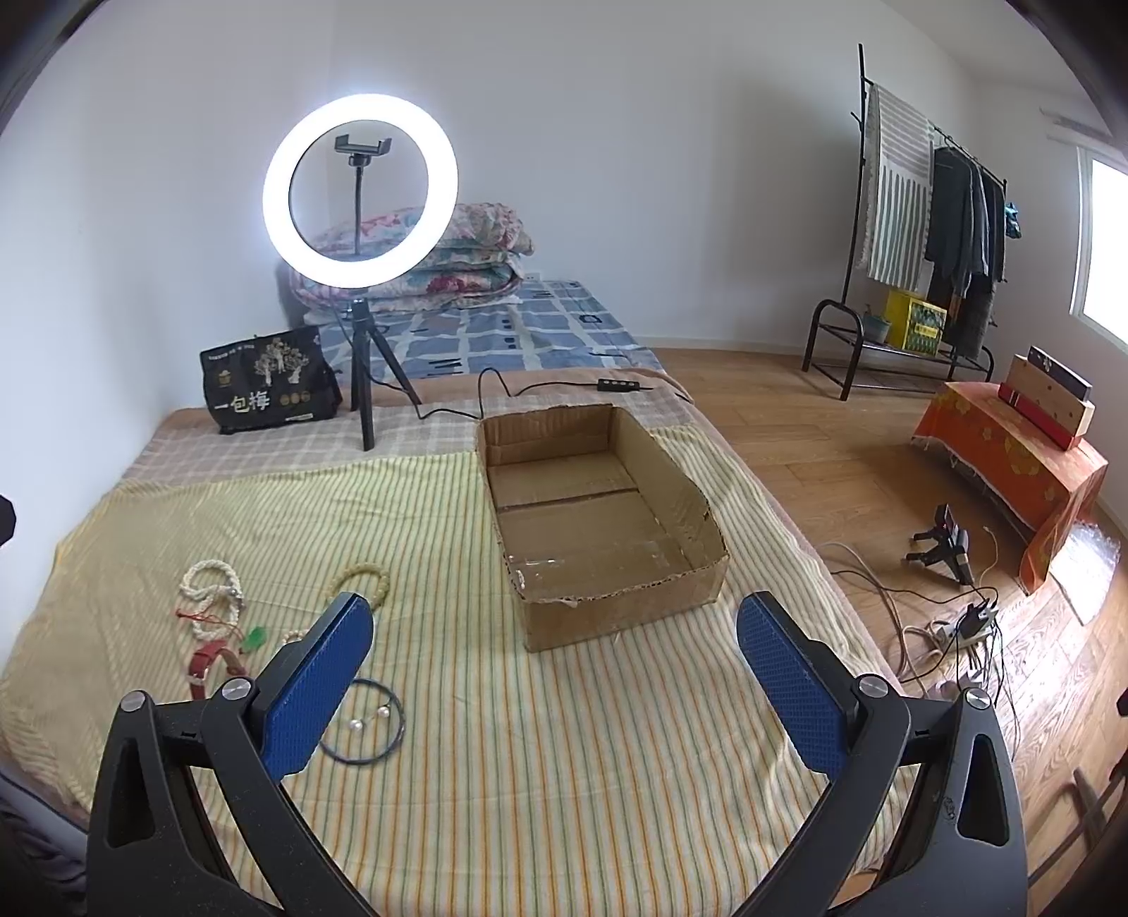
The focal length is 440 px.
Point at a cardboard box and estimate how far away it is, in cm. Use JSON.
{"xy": [608, 539], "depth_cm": 40.1}
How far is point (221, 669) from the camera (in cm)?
25.6
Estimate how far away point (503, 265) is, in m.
1.19
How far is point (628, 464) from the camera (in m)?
0.48
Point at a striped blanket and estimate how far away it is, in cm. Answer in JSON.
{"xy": [620, 775], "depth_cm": 22.4}
